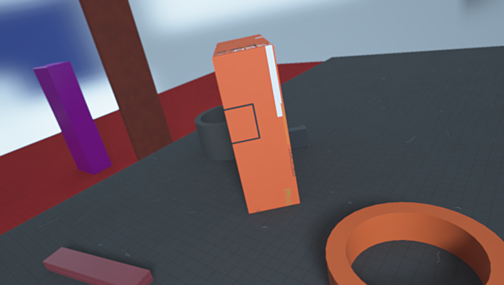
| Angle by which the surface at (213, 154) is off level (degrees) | 90 |
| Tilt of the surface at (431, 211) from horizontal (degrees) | 0 |
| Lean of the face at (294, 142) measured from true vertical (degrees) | 0 |
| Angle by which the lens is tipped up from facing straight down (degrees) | 68 |
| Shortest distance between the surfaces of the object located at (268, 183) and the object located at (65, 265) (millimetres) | 98 |
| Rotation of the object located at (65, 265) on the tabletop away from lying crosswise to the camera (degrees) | 26 |
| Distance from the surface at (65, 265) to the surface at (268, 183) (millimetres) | 182 |
